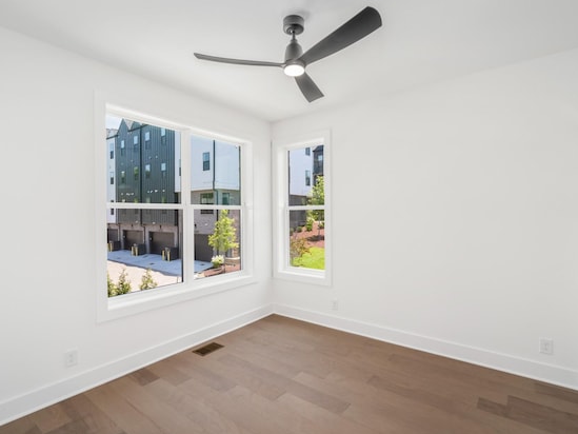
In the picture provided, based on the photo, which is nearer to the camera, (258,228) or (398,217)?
(398,217)

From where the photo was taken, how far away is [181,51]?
97.5 inches

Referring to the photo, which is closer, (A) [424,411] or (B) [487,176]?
(A) [424,411]

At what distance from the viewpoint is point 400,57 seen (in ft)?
8.45

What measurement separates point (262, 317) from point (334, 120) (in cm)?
278

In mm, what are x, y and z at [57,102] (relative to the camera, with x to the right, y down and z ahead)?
(-1810, -894, 2419)

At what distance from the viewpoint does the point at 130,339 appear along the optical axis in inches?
112

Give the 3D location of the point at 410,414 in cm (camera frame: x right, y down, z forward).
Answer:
(87, 141, 217)

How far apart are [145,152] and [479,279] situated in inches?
139

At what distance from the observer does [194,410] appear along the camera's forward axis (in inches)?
88.9

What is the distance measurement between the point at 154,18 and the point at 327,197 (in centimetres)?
250

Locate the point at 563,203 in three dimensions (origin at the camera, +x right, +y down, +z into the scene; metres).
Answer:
(2.27, -0.11, 2.47)

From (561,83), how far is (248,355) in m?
3.71

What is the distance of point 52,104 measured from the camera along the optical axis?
2.39 m

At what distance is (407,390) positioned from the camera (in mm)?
2461

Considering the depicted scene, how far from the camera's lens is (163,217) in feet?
10.8

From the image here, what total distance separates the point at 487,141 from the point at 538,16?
1.02 meters

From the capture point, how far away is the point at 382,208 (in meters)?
3.42

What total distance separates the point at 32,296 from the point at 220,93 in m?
2.47

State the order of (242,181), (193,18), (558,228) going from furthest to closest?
(242,181) > (558,228) > (193,18)

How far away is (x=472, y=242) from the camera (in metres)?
2.88

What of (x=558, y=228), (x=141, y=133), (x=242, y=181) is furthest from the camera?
(x=242, y=181)

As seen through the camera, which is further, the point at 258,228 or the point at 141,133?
the point at 258,228
